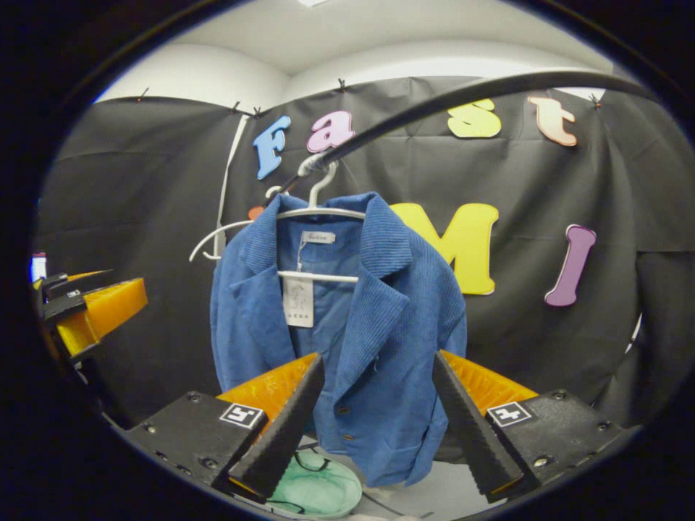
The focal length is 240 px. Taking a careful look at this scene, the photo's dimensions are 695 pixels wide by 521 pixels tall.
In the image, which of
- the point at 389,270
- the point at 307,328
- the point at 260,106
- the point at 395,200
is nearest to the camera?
the point at 389,270

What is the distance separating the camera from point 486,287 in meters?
0.592

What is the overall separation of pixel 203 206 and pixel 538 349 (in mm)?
1518

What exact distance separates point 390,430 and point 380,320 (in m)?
0.227

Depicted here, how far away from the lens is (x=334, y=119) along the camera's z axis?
2.706 feet

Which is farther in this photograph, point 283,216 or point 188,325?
point 188,325

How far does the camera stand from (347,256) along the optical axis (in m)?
0.322

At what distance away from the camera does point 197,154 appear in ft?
2.861

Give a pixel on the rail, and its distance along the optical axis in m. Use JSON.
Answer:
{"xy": [460, 98], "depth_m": 0.111}

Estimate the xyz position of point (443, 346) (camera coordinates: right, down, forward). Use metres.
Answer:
(0.119, 0.125, 0.258)

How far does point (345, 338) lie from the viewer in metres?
0.293

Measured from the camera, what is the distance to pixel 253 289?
0.309 meters

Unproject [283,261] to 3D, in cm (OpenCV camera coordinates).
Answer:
(-9.8, 0.2, 34.6)

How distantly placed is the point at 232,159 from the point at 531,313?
5.012 ft

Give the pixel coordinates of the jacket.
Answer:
(344, 325)

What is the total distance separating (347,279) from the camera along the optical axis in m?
0.308

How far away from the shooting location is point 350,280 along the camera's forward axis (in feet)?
1.004

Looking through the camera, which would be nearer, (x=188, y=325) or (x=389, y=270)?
(x=389, y=270)

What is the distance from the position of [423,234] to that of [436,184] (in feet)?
0.631
